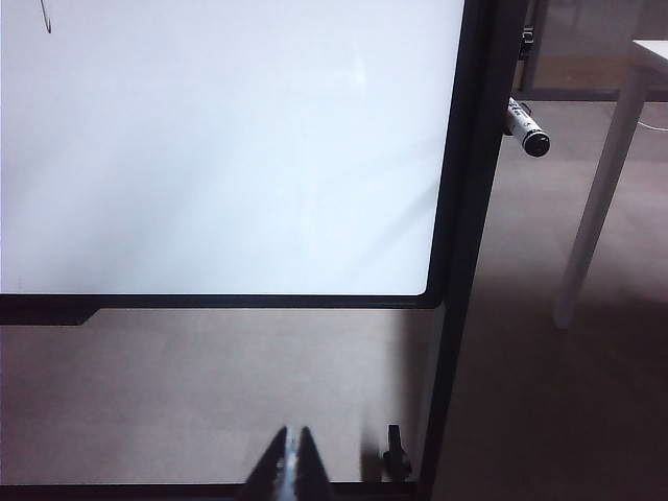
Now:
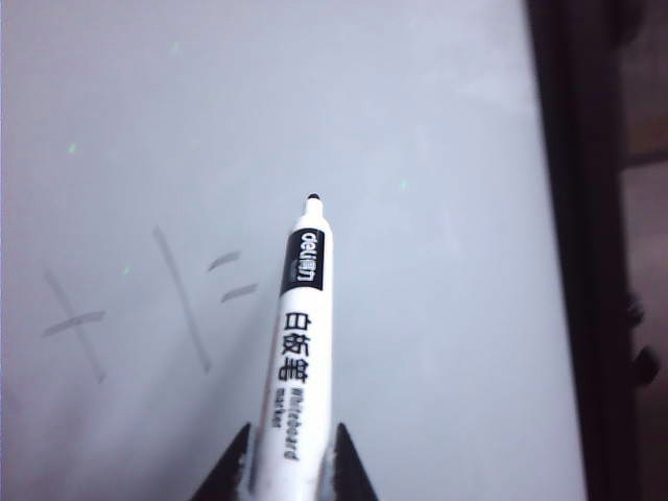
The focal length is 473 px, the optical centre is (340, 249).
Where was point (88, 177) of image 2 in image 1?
out of view
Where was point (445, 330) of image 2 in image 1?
[337, 25]
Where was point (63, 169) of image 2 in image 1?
out of view
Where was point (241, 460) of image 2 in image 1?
on the gripper
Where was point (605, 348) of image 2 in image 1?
[490, 70]
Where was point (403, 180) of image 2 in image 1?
out of view
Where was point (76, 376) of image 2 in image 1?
out of view
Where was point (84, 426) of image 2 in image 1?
out of view
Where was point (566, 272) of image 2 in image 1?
out of view
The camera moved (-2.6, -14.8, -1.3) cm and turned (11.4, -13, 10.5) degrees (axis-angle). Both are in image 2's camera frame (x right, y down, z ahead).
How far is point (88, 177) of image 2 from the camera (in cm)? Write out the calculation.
Match in image 1: out of view, so can't triangulate
Depth ~ 32.9 cm
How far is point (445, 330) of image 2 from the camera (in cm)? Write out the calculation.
Match in image 1: (337, 25)
Lens distortion: small
Corrected for the turn = (337, 25) rotated by (-11.4, 13, -10.5) degrees = (411, 123)
Shift in y = 123 - 330 = -207 px
Pixels from centre = 123 - 249 = -126 px
Depth = (focal length * move down - pixels from centre * move ahead) / shift = (473 * (-14.8) - (-126) * (-1.3)) / (-207) = (-7000.4 - 163.8) / (-207) = -7164.2 / (-207) = 34.6 cm
